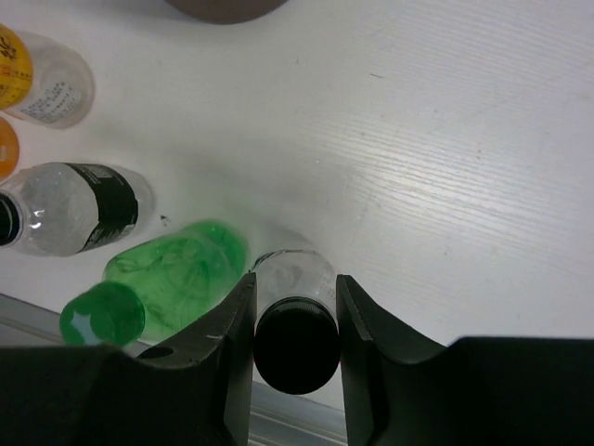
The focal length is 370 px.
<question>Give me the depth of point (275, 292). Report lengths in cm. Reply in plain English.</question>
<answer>Judging by eye, point (275, 292) is 13.0 centimetres from the camera.</answer>
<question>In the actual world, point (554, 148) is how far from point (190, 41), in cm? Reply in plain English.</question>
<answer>The vector from point (554, 148) to point (190, 41) has a length of 28.9 centimetres.</answer>
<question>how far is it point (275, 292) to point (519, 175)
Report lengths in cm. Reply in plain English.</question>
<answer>The estimated distance from point (519, 175) to point (275, 292) is 23.0 centimetres.</answer>
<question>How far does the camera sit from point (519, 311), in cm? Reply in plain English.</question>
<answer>The distance from the camera to point (519, 311) is 28.2 centimetres.</answer>
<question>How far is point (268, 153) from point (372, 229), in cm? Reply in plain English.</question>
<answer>From point (268, 153) to point (372, 229) it is 10.2 centimetres.</answer>
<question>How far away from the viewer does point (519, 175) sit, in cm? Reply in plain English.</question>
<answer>From where the picture was taken, point (519, 175) is about 27.0 centimetres away.</answer>
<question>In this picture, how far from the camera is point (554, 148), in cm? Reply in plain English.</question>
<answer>In this image, the depth of point (554, 148) is roughly 26.5 centimetres.</answer>
